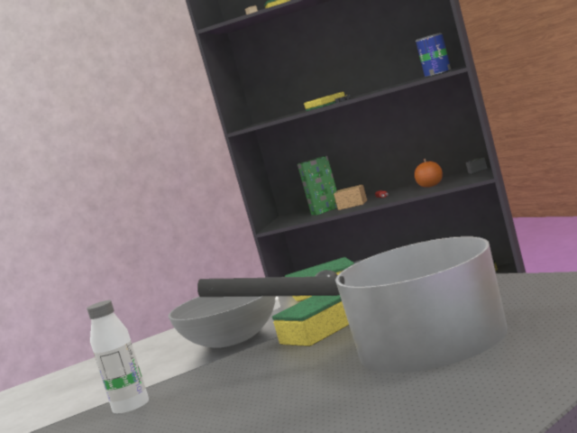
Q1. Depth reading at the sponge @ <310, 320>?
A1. 106.4 cm

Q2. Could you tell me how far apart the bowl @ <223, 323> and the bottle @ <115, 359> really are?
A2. 17.0 cm

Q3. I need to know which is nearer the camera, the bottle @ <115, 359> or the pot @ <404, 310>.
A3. the pot

